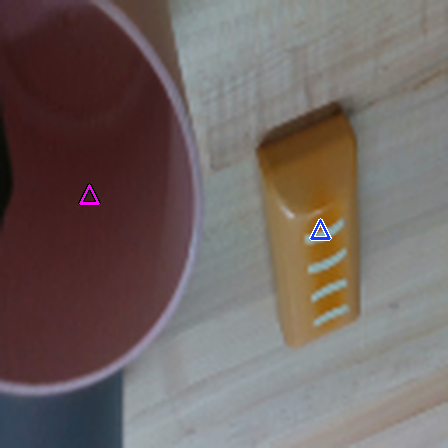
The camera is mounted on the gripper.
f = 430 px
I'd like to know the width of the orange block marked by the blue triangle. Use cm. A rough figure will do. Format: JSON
{"estimate_cm": 4}
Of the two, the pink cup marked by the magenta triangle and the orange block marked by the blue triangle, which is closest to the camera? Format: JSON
{"estimate": "pink cup"}
